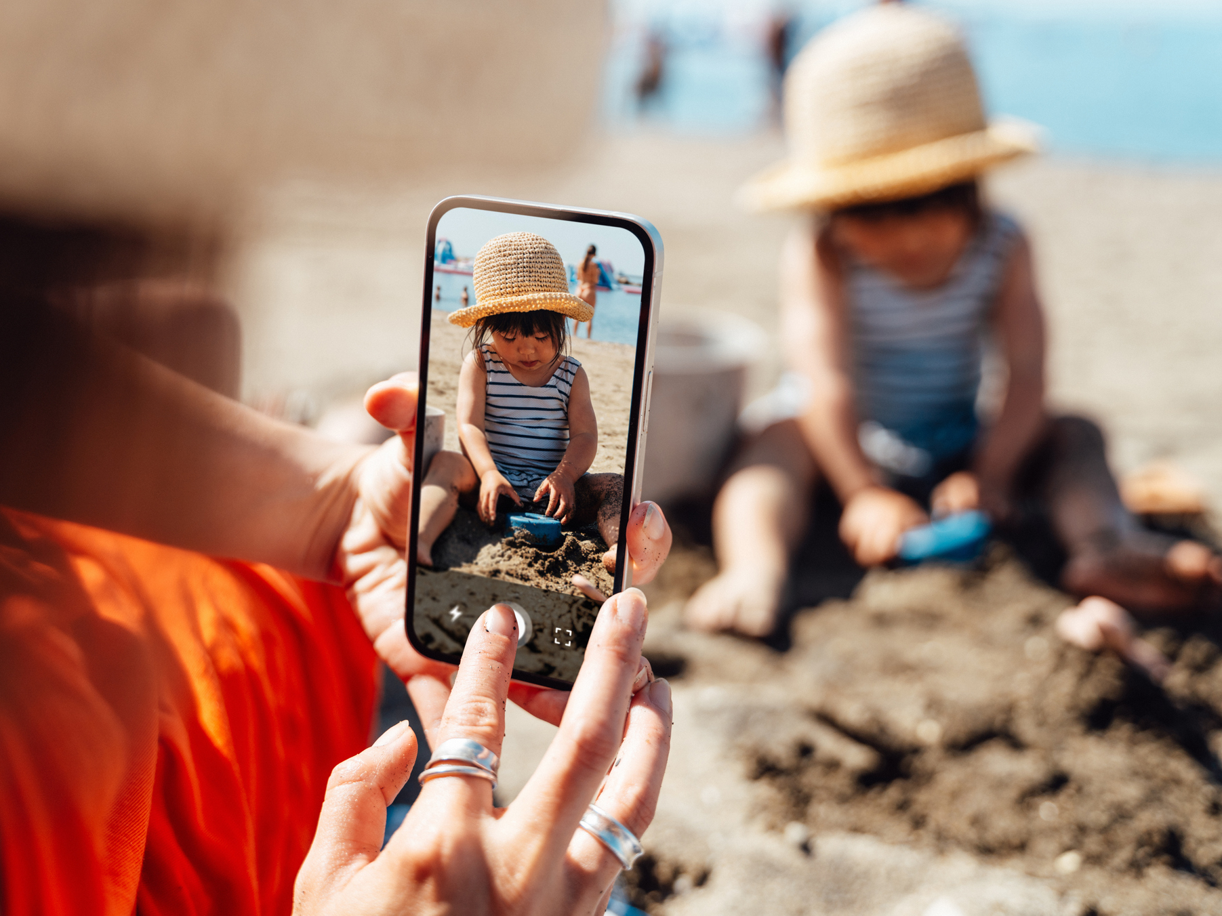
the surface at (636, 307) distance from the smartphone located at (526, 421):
4.8 cm
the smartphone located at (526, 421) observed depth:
32.2 cm
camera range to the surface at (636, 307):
31.1 cm
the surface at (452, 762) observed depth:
28.3 cm
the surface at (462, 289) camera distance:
32.2 cm
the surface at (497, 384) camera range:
32.4 cm
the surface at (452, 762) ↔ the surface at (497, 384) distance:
11.1 cm
